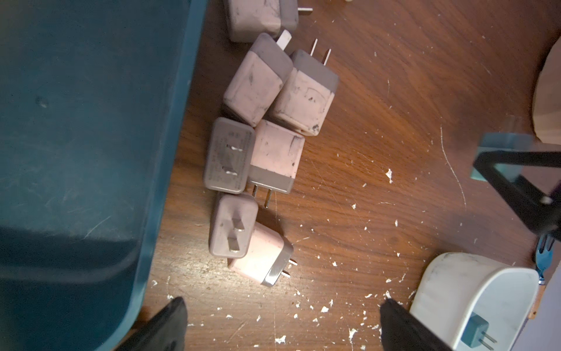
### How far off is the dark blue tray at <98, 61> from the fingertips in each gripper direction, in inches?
4in left, 4in up, 3in forward.

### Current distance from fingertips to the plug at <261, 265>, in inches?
Around 3in.

